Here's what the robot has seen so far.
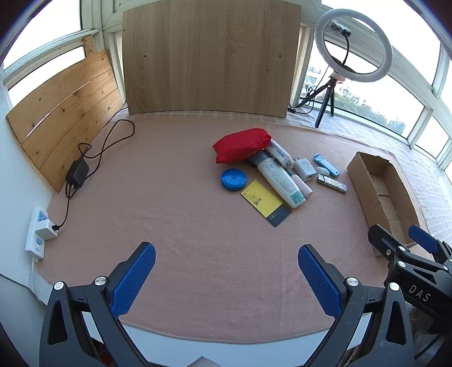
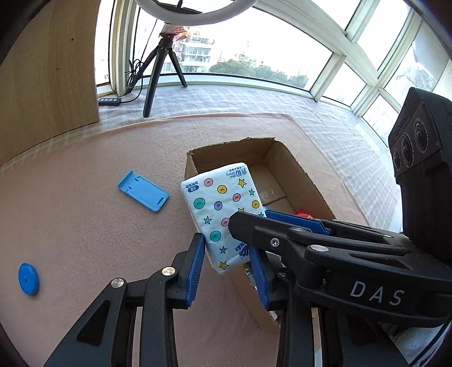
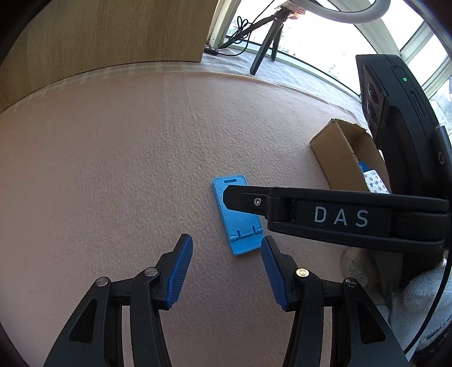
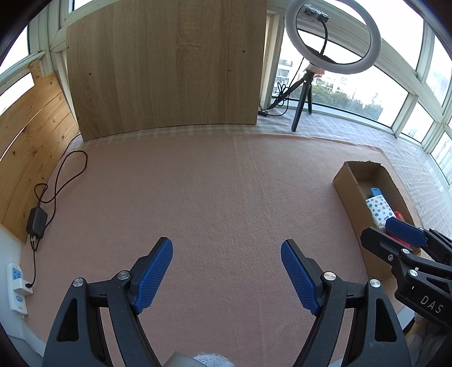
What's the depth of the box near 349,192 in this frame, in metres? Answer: 0.291 meters.
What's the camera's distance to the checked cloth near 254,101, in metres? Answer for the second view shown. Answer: 0.493 meters.
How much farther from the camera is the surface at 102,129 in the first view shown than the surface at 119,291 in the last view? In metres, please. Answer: 0.402 meters.
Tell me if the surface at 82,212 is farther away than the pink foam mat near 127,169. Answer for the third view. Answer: Nope.
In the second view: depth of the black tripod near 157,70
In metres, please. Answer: 0.280 meters.
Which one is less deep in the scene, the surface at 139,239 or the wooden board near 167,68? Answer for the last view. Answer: The surface at 139,239.
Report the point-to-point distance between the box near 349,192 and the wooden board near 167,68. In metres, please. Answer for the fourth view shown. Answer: 0.495 meters.
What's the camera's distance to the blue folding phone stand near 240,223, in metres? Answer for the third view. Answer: 0.159 meters.
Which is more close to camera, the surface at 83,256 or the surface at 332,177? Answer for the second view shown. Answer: The surface at 83,256.
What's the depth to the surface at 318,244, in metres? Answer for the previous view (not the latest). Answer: 0.187 meters.
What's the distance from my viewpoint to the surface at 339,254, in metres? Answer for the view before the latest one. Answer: 0.193 meters.
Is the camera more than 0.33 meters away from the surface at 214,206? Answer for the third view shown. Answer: Nope.
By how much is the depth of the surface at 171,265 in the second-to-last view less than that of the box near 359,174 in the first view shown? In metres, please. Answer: 0.251 meters.
